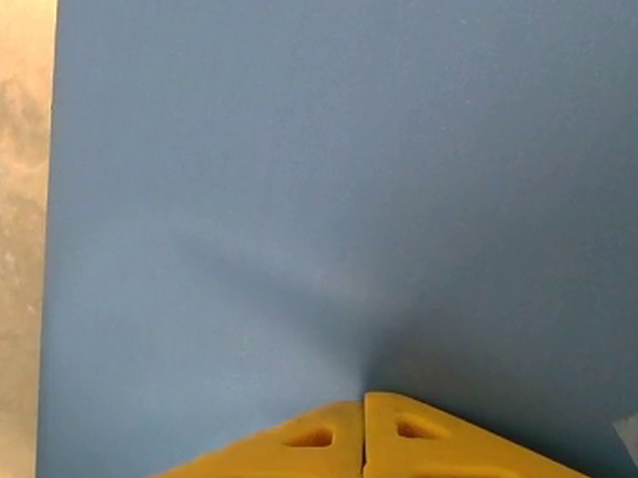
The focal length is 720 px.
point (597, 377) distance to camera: 7.6 centimetres.
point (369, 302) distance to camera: 9.0 centimetres.
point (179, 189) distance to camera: 10.7 centimetres.
